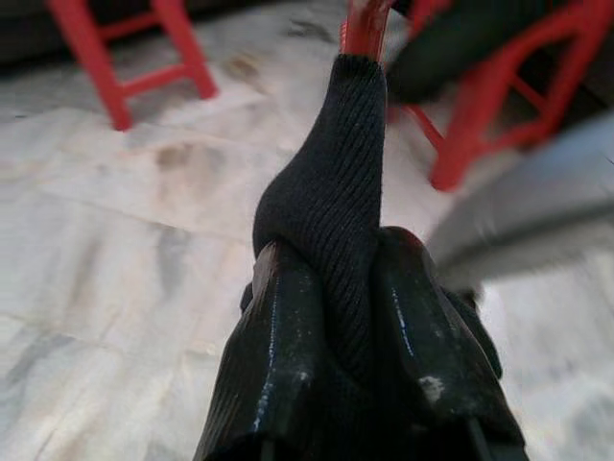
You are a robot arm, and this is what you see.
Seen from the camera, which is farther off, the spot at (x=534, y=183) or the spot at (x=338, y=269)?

The spot at (x=534, y=183).

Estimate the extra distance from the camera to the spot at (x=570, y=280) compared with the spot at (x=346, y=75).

Roughly 0.822 metres.

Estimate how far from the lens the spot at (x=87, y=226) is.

Close to 1.008 metres.

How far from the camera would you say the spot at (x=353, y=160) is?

The camera is 0.078 metres from the spot at (x=353, y=160).

